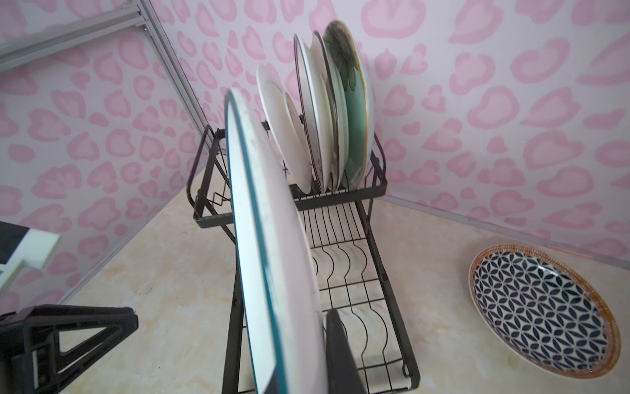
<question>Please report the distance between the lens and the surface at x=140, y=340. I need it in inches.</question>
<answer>17</answer>
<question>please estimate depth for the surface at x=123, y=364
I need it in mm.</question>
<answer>419</answer>
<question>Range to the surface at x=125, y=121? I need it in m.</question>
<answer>0.59</answer>
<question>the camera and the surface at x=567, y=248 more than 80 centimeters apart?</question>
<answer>No.</answer>
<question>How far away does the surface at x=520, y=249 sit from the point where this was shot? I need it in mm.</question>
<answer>434</answer>
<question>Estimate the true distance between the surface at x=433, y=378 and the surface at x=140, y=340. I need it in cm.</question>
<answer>55</answer>
